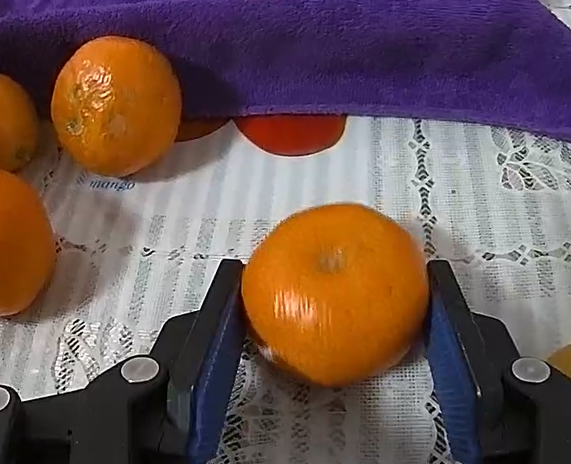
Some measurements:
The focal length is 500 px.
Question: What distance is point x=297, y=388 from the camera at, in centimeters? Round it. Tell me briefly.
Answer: About 12 cm from the camera.

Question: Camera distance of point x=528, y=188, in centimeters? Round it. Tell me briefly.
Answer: 14 cm.

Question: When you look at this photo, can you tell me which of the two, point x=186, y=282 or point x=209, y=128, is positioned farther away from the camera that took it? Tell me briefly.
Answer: Looks like point x=209, y=128.

